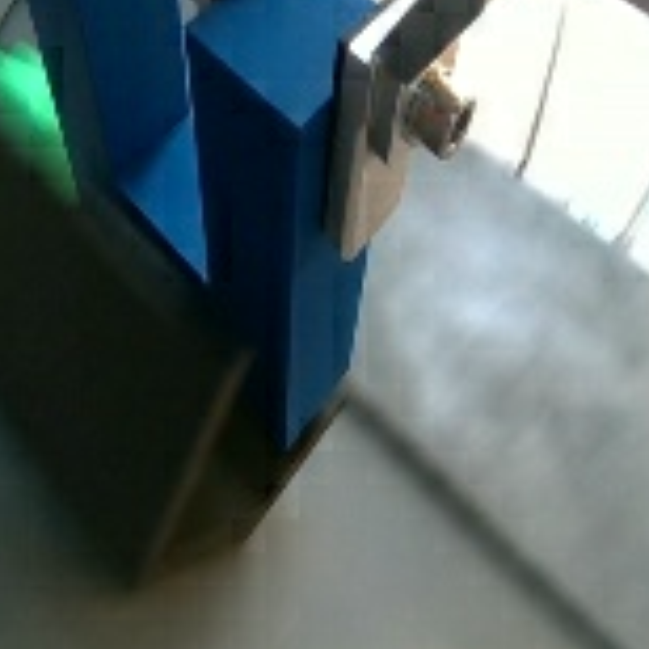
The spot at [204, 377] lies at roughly 14 centimetres from the camera.
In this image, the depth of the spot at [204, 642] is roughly 15 centimetres.
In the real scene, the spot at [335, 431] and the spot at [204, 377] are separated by 19 centimetres, point to point.
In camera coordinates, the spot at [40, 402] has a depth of 16 centimetres.
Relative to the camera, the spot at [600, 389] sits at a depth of 39 centimetres.
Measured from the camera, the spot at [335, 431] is 33 centimetres away.
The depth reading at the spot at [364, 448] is 34 centimetres.
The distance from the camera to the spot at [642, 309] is 42 centimetres.
